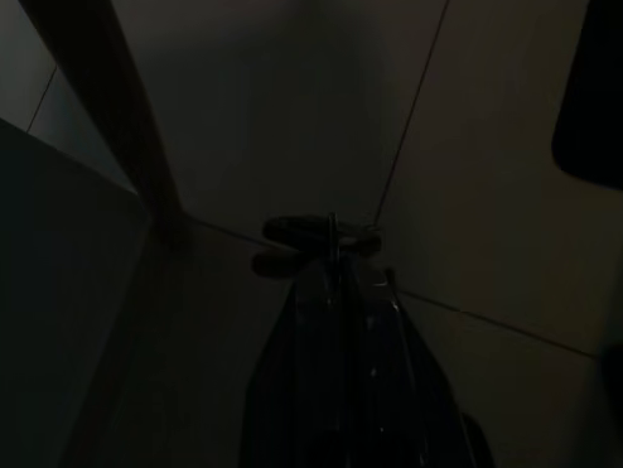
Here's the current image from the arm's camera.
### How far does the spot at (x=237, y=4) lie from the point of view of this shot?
around 79.1 centimeters

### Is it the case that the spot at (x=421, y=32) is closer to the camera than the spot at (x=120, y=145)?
nope

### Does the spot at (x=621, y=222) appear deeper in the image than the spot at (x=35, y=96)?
nope

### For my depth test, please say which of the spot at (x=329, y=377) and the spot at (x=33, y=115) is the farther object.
the spot at (x=33, y=115)

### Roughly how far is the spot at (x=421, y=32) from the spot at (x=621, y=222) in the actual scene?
around 38.4 centimeters

